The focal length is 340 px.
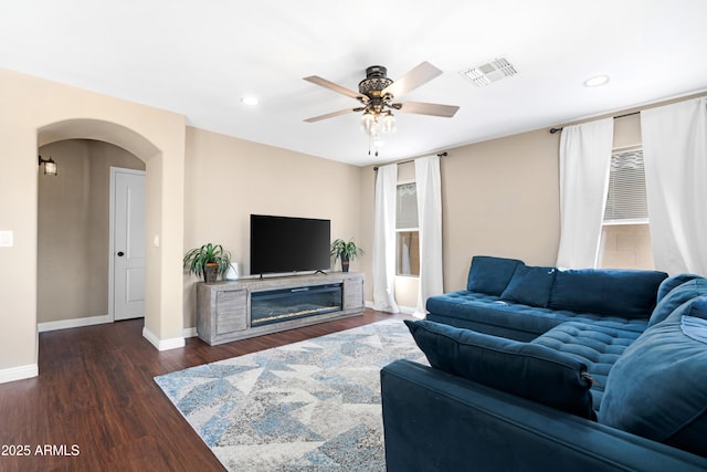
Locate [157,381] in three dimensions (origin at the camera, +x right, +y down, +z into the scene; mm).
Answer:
(-1624, 1208, 2816)

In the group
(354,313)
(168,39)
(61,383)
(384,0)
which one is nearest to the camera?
(384,0)

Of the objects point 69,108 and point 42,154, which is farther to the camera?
point 42,154

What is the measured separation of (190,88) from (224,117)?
75cm

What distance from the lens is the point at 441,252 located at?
5.07 m

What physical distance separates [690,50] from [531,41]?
3.96 ft

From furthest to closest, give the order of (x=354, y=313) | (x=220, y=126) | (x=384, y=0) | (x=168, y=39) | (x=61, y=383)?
(x=354, y=313) > (x=220, y=126) > (x=61, y=383) > (x=168, y=39) > (x=384, y=0)

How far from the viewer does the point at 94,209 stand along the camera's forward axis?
4773 mm

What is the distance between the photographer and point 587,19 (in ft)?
6.97

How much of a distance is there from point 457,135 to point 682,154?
220 centimetres

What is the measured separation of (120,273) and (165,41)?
150 inches

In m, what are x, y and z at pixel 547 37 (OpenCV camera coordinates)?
(1.31, -1.35, 2.30)

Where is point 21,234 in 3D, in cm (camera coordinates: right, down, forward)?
(-279, -1, 285)

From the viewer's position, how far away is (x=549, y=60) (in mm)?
2602

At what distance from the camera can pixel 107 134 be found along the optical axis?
3639mm

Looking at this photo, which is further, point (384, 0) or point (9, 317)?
point (9, 317)

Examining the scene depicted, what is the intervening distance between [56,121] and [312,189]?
321cm

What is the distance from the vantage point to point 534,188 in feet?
13.8

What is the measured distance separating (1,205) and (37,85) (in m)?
1.06

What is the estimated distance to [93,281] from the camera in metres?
4.75

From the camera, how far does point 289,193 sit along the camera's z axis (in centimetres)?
524

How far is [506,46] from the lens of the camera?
243cm
